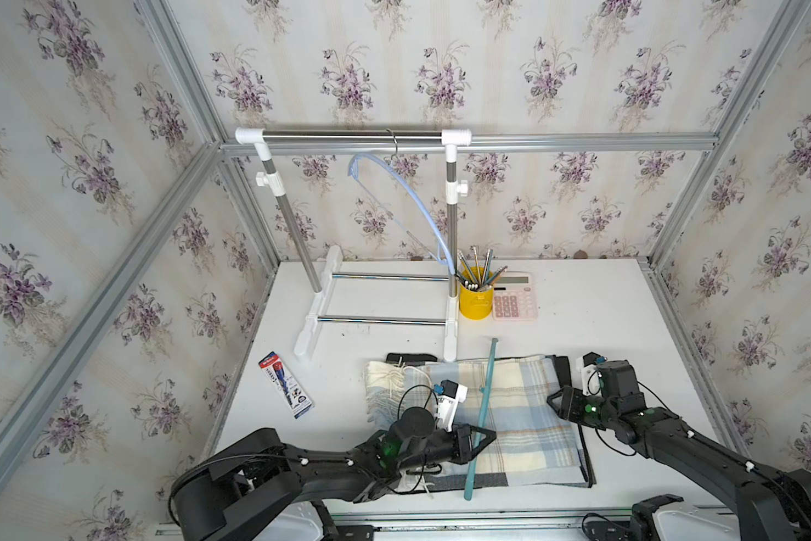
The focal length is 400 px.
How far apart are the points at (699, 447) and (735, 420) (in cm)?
54.7
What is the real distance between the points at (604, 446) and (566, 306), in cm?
44.4
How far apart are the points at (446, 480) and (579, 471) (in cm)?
27.4
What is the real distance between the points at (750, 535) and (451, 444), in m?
0.427
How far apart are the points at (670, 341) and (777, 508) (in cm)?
67.9
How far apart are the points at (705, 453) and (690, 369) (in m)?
0.560
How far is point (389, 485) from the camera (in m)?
0.645
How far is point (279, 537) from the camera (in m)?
0.546
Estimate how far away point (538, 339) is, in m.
1.049
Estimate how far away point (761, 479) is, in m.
0.458
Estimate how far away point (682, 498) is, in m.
0.664
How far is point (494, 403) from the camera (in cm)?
91.2
